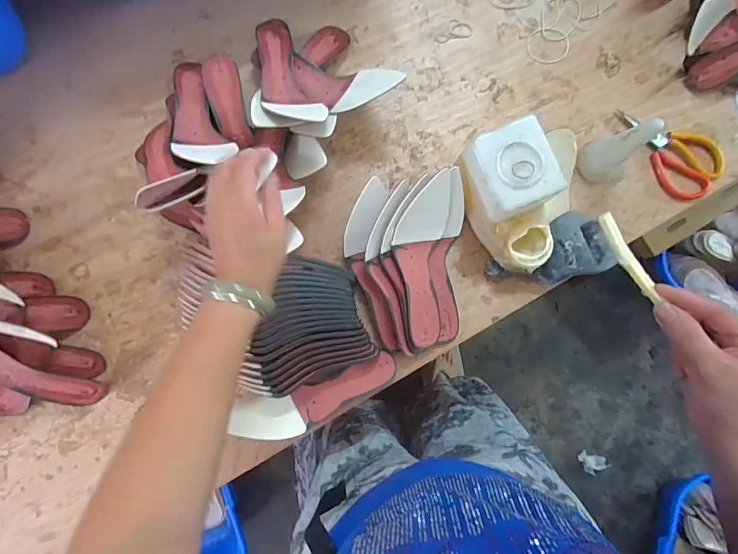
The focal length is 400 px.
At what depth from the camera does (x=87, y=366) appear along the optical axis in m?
0.610

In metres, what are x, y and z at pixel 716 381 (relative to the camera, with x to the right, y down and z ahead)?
(0.263, 0.079, 0.305)

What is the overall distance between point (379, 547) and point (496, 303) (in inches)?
17.31

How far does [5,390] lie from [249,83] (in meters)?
0.586

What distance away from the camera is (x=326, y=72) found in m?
0.669

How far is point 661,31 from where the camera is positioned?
2.243ft

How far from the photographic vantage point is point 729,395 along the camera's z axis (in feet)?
0.995

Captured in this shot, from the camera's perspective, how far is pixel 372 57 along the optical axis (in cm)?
67.9

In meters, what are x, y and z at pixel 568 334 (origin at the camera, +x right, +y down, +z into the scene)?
(0.685, 0.197, 1.385)

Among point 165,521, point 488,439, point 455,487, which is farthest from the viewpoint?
point 488,439

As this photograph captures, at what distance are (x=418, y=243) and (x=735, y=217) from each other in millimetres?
1233

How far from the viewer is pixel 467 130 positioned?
2.191ft

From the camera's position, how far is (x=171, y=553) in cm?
28.8

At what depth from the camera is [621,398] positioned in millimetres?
1378

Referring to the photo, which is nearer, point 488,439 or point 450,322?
point 450,322

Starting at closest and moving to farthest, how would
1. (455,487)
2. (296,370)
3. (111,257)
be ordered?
(455,487)
(296,370)
(111,257)

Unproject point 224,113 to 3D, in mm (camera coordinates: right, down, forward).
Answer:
(-219, -246, 608)

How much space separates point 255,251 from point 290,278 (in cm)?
19.8

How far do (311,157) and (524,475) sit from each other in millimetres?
534

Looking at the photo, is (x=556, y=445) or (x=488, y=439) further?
(x=556, y=445)

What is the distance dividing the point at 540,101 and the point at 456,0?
0.222m

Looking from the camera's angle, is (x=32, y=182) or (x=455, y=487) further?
(x=32, y=182)

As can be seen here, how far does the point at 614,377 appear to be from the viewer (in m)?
1.361
